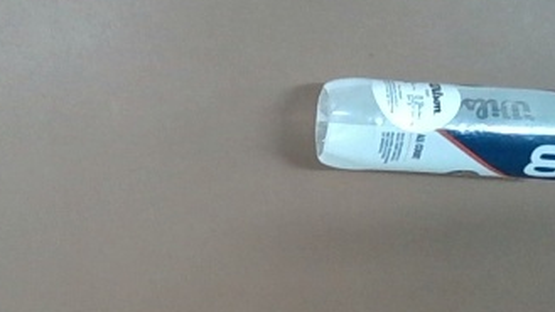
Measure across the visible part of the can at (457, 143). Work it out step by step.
Actual span ≈ 7.0 cm
Edges: (456, 174), (461, 87)
Span in the image = sqrt((461 - 456)^2 + (174 - 87)^2) = 87 px
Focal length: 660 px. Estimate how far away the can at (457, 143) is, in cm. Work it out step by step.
Distance from the camera = focal length * actual span / span in the image = 660 * 7.0 / 87 = 53.1 cm
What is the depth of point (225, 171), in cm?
59.4
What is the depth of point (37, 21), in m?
0.573
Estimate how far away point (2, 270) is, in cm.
62.0
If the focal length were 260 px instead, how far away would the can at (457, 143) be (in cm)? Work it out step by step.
Distance from the camera = focal length * actual span / span in the image = 260 * 7.0 / 87 = 20.9 cm
